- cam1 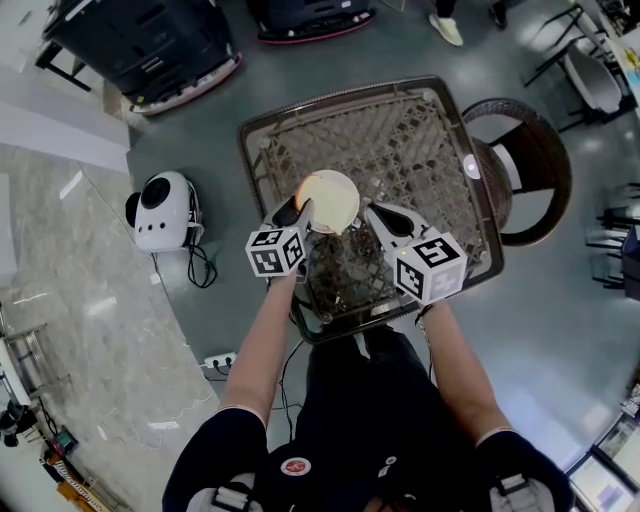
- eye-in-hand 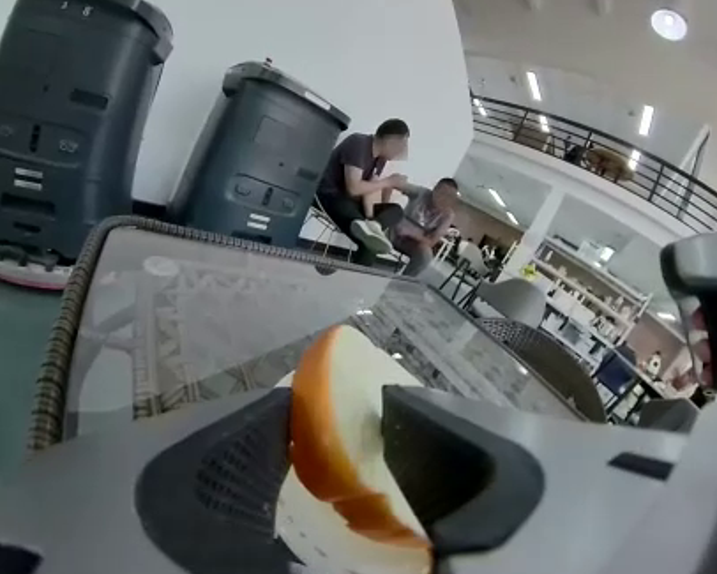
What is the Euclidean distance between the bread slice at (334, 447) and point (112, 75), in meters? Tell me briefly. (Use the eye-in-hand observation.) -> As the crow flies, the bread slice at (334, 447) to point (112, 75) is 1.0 meters.
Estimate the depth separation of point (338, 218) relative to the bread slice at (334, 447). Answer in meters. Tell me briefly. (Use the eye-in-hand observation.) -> Along the optical axis, point (338, 218) is offset behind the bread slice at (334, 447) by 1.6 meters.
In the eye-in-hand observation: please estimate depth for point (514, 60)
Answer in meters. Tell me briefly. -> From where the picture was taken, point (514, 60) is about 4.6 meters away.
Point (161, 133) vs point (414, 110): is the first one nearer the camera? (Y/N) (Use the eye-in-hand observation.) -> Y
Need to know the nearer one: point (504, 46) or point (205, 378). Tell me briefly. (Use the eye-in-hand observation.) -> Between point (504, 46) and point (205, 378), the one closer to the camera is point (205, 378).
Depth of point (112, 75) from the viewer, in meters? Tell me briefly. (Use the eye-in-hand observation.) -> Relative to the camera, point (112, 75) sits at a depth of 0.4 meters.
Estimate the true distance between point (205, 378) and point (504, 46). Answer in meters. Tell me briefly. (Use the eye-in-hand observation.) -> The distance separating point (205, 378) and point (504, 46) is roughly 7.9 meters.
